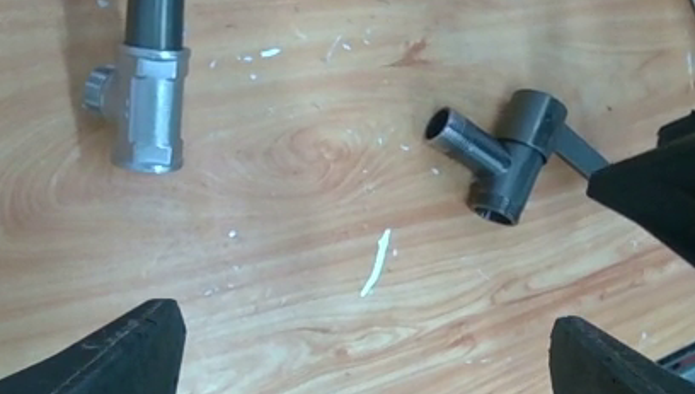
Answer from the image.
nearer the camera, point (375,45) or point (45,275):
point (45,275)
nearest to cam (point (297,277)|point (561,306)):
point (297,277)
point (522,60) depth (from camera):
0.392m
depth excess of point (631,121) over point (67,101):
0.158m
